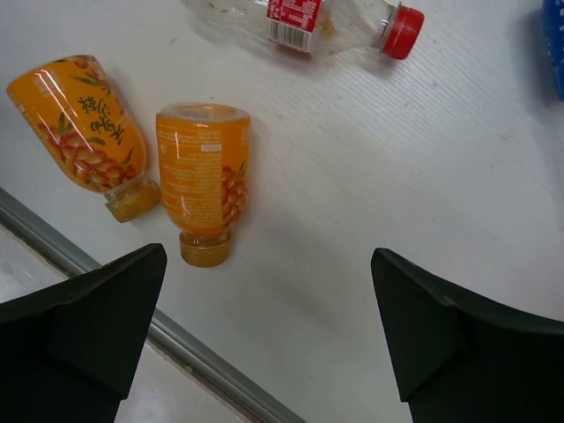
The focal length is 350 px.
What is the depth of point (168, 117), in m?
0.22
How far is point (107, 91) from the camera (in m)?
0.24
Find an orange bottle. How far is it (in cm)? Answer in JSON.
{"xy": [67, 100], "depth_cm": 22.7}
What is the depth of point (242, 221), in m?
0.30
